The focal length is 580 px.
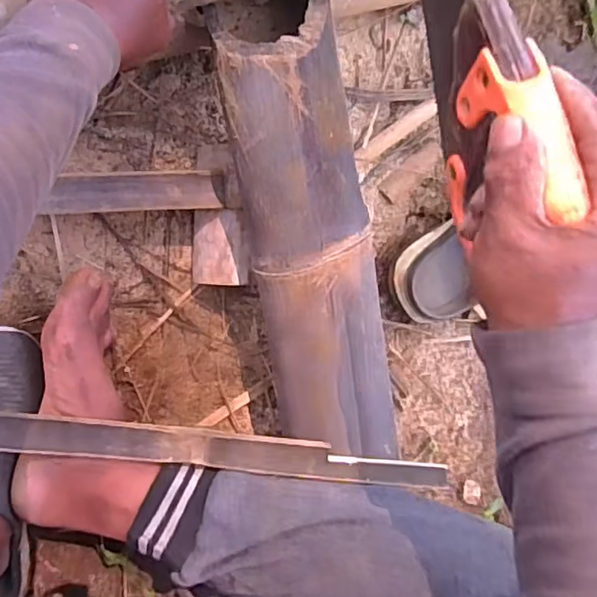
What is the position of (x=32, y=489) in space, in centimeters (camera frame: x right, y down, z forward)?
(-22.1, 15.7, 45.2)

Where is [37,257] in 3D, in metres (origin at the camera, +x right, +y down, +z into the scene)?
(-0.246, -0.038, 0.499)

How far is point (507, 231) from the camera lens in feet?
1.024

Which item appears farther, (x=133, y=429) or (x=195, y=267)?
(x=195, y=267)

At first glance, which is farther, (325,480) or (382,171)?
(382,171)

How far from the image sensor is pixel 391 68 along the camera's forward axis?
60.7 centimetres

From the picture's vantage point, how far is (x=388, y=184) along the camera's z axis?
2.043 ft

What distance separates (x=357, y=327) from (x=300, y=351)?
50 mm

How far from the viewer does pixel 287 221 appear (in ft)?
1.486

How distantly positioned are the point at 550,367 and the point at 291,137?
8.86 inches

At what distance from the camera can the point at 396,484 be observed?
20.25 inches

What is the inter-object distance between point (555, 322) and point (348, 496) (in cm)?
23.3

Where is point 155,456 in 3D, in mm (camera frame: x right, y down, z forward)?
(-118, 126, 461)

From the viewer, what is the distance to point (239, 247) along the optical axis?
525 mm

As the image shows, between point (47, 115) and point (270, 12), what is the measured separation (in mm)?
257

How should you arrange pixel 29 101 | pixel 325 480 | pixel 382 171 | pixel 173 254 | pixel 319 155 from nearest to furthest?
pixel 29 101
pixel 319 155
pixel 325 480
pixel 173 254
pixel 382 171

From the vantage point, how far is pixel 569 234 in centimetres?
30.8

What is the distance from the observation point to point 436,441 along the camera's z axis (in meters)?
0.680

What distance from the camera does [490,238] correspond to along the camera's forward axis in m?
0.318

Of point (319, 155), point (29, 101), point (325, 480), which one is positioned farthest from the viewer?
point (325, 480)

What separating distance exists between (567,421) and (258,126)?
0.269 metres

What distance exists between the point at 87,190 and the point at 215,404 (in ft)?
0.815

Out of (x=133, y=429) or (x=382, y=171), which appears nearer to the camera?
(x=133, y=429)
